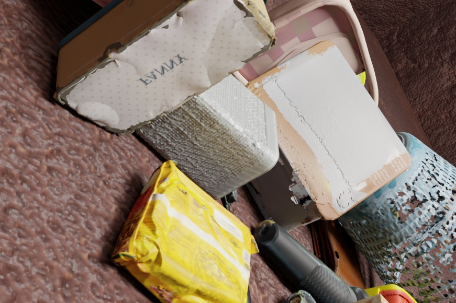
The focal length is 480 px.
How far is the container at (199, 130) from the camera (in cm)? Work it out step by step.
Edges: (177, 167), (273, 111)
True span: about 10.9 cm
Apparent span = sqrt((273 - 177)^2 + (167 - 111)^2) = 111 px
Distance from the camera = focal length * true span / apparent span = 480 * 10.9 / 111 = 47.1 cm
